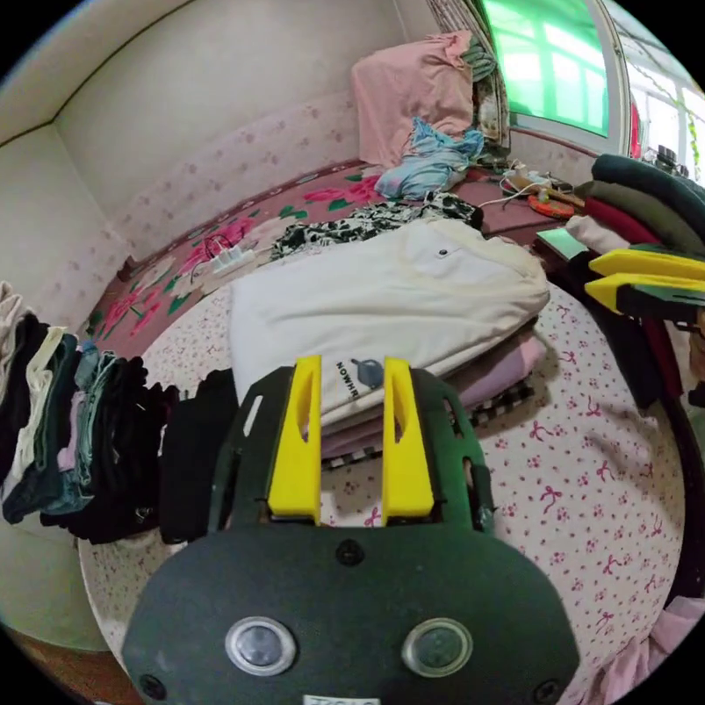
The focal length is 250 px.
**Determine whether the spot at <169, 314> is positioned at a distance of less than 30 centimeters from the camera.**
Nope

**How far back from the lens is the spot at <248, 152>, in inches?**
57.2 inches

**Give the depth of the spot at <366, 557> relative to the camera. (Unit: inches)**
1.7 inches

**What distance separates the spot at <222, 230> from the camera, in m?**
1.340 meters

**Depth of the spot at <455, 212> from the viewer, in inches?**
23.5 inches

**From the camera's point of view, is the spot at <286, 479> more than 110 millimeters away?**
Nope

